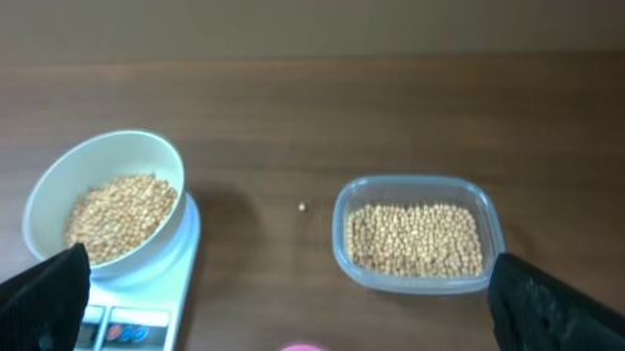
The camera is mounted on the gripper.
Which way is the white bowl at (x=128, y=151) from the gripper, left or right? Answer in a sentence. Relative to my fingers, the white bowl at (x=128, y=151) is on my left.
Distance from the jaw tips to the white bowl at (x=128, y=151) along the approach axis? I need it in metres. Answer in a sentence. The approach depth from the fingertips to the white bowl at (x=128, y=151) is about 0.366 metres.
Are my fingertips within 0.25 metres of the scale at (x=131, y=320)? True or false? false
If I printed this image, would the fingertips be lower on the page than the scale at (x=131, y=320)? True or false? False.
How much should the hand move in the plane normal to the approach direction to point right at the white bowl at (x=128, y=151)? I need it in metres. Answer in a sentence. The in-plane displacement from the gripper axis to the white bowl at (x=128, y=151) amounts to 0.197 metres to the left and 0.172 metres down.
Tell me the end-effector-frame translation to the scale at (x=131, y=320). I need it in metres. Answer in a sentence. The TCP reaches the scale at (x=131, y=320) after a tool-frame translation of 0.165 metres to the left, 0.292 metres down and 0.226 metres forward.
